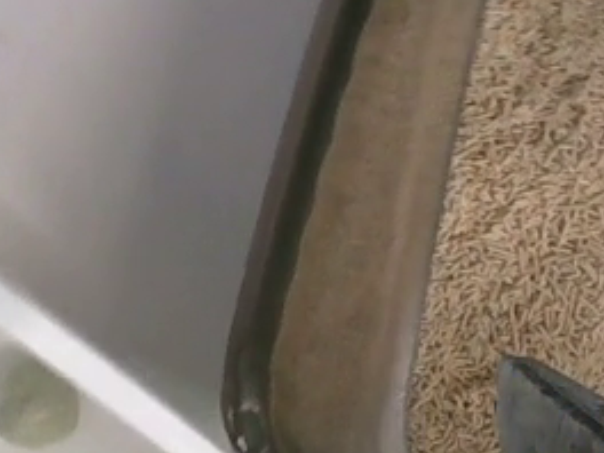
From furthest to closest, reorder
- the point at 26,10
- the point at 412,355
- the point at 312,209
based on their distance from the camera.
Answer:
the point at 26,10 > the point at 312,209 > the point at 412,355

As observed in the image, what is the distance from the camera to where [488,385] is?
1.072 feet

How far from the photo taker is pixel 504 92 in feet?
1.041

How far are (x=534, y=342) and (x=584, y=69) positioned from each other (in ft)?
0.321

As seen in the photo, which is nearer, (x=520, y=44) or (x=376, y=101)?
(x=376, y=101)

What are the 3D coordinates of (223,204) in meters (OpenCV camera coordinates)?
(-0.028, -0.007, 0.308)

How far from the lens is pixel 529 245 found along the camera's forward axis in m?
0.326

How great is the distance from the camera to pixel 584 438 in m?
0.112

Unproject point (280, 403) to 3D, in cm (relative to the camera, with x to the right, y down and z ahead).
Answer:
(-0.6, 5.0, 25.2)

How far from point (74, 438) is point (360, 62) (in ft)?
0.545

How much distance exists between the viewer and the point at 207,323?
313mm

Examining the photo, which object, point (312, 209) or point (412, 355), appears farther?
point (312, 209)

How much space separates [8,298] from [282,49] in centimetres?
13.8

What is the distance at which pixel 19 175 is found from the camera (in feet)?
0.951

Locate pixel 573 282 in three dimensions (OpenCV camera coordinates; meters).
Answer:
(0.098, 0.021, 0.329)

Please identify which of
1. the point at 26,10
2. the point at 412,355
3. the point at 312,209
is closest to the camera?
the point at 412,355

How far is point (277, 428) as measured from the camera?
0.254 meters

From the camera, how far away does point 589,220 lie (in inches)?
12.85

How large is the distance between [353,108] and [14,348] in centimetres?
14.5

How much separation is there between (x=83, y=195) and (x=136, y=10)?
2.49 inches

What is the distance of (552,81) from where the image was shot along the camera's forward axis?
0.316 meters

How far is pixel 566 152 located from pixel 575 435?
0.218 metres
